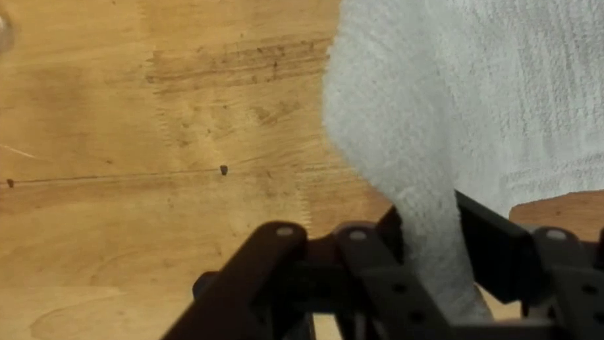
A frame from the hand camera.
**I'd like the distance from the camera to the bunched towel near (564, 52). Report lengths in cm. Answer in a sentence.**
The camera is separated from the bunched towel near (564, 52) by 20.3 centimeters.

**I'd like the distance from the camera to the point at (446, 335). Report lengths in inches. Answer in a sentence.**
Seen from the camera, the point at (446, 335) lies at a depth of 3.2 inches.

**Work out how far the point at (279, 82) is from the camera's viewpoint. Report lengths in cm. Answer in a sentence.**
The depth of the point at (279, 82) is 27.1 centimeters.

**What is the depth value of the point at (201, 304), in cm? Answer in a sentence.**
The distance between the lens and the point at (201, 304) is 10.0 centimeters.

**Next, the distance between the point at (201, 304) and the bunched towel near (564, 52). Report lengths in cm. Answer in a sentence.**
The distance from the point at (201, 304) to the bunched towel near (564, 52) is 18.8 centimeters.

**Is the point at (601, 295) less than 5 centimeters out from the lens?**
no

